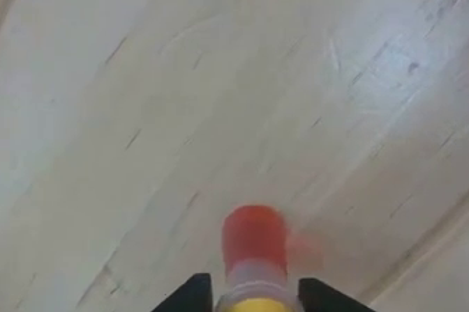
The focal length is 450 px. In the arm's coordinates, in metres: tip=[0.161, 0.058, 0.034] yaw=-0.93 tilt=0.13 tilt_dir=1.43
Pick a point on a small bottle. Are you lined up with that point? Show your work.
Small bottle: at (254, 295)
Going straight down, the gripper lands at: (256, 294)
Error right in the image ~ -0.001 m
Error up in the image ~ 0.009 m
Image right, in the arm's axes = (cos(yaw), sin(yaw)) = (cos(-0.93), sin(-0.93)) = (0.598, -0.802)
Image up, in the arm's axes = (-sin(yaw), cos(yaw)) = (0.802, 0.598)
Move = error right * image right + error up * image up = -0.001 * (0.598, -0.802) + 0.009 * (0.802, 0.598) = (0.007, 0.006) m
Target = tip + move = (0.161, 0.058) + (0.007, 0.006) = (0.168, 0.064) m
Distance to move = sqrt(0.007**2 + 0.006**2) = 0.009 m
Lined up (within 0.02 m)? 0.009 < 0.02, so yes
